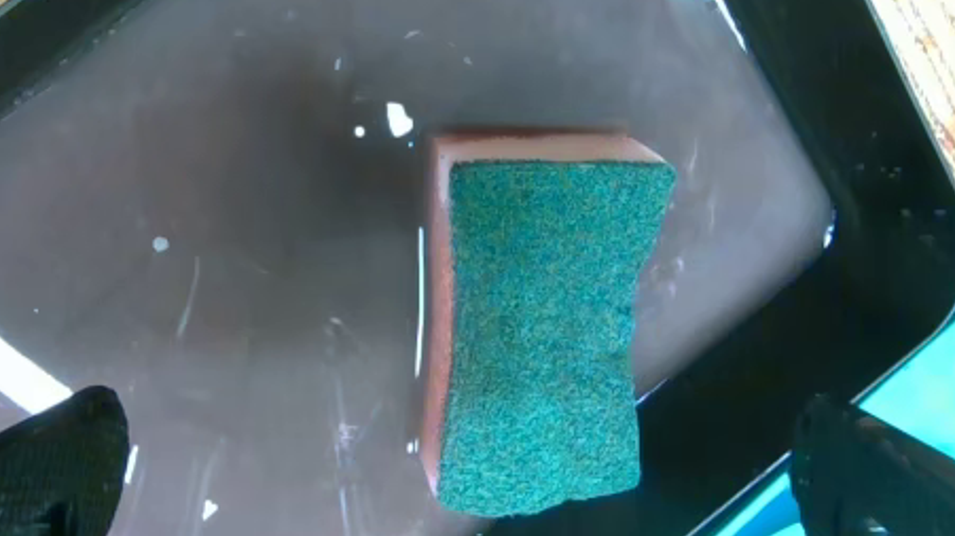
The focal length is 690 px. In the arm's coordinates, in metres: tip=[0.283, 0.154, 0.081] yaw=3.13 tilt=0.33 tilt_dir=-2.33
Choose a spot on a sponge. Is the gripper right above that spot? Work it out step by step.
Sponge: pixel (549, 202)
Where the gripper would land: (378, 241)
Offset right in the picture ≈ 0.036 m
Offset up in the picture ≈ 0.015 m
Picture right, in the arm's axes = (cos(yaw), sin(yaw)) = (cos(3.13), sin(3.13)) = (-1.000, 0.012)
Picture up, in the arm's axes = (-sin(yaw), cos(yaw)) = (-0.012, -1.000)
Move = offset right * picture right + offset up * picture up = 0.036 * (-1.000, 0.012) + 0.015 * (-0.012, -1.000) = (-0.036, -0.015) m
Target = tip + move = (0.283, 0.154) + (-0.036, -0.015) = (0.247, 0.139) m
Distance to move = sqrt((-0.036)^2 + (-0.015)^2) = 0.039 m
Lined up (within 0.02 m)? 0.039 >= 0.02, so no
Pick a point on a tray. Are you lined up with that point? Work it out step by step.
Tray: pixel (869, 299)
Where the gripper would land: (378, 241)
Offset right in the picture ≈ 0.134 m
Offset up in the picture ≈ -0.019 m
Picture right, in the arm's axes = (cos(yaw), sin(yaw)) = (cos(3.13), sin(3.13)) = (-1.000, 0.012)
Picture up, in the arm's axes = (-sin(yaw), cos(yaw)) = (-0.012, -1.000)
Move = offset right * picture right + offset up * picture up = 0.134 * (-1.000, 0.012) + (-0.019) * (-0.012, -1.000) = (-0.134, 0.021) m
Target = tip + move = (0.283, 0.154) + (-0.134, 0.021) = (0.149, 0.175) m
Distance to move = sqrt((-0.134)^2 + 0.021^2) = 0.136 m
Lined up (within 0.02 m)? 0.136 >= 0.02, so no
